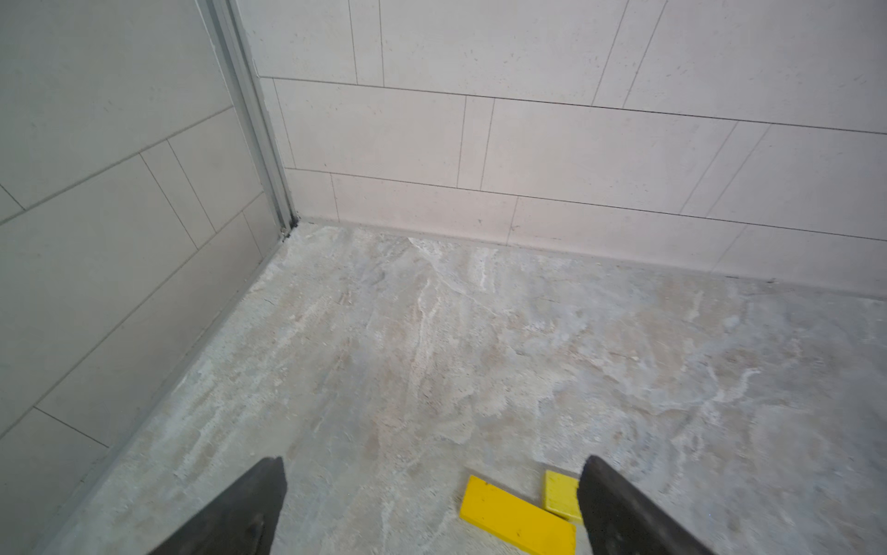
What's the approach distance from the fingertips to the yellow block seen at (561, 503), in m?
0.089 m
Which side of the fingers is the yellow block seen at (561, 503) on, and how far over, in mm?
Right 107 mm
